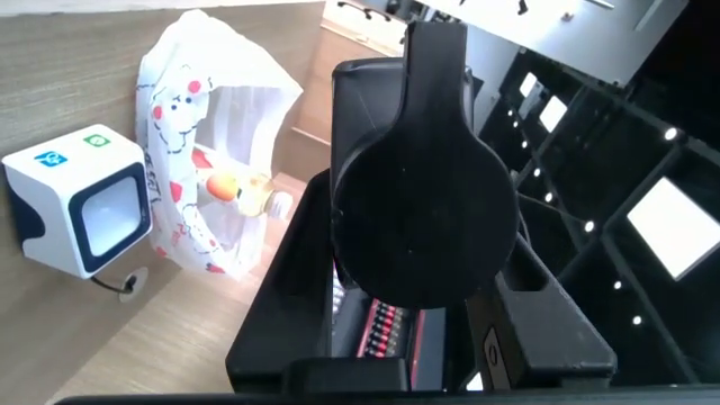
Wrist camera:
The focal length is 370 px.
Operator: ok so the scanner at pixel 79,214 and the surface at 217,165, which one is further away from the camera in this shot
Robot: the surface at 217,165
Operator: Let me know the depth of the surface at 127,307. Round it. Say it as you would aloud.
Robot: fifty-six centimetres
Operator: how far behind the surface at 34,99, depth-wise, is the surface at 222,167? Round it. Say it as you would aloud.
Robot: twenty centimetres
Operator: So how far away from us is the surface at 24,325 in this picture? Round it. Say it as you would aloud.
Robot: thirty-seven centimetres
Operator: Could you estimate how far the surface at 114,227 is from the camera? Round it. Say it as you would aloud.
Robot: thirty-five centimetres
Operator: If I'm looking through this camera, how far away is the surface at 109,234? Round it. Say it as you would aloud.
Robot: thirty-five centimetres
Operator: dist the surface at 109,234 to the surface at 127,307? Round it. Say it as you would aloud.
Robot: twenty-seven centimetres
